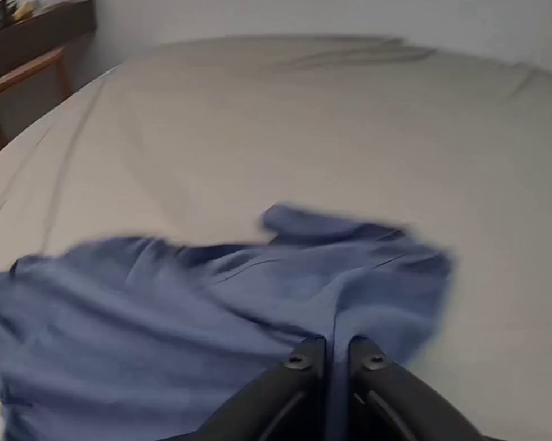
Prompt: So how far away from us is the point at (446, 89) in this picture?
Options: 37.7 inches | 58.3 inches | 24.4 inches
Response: 24.4 inches

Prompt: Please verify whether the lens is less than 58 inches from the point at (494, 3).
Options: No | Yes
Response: Yes

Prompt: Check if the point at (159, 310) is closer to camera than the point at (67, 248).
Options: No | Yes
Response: Yes

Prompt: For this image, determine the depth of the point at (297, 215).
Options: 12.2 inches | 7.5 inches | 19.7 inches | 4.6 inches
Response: 12.2 inches

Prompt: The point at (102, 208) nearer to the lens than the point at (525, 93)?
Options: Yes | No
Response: Yes

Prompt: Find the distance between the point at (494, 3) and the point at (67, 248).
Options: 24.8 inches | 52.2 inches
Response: 52.2 inches

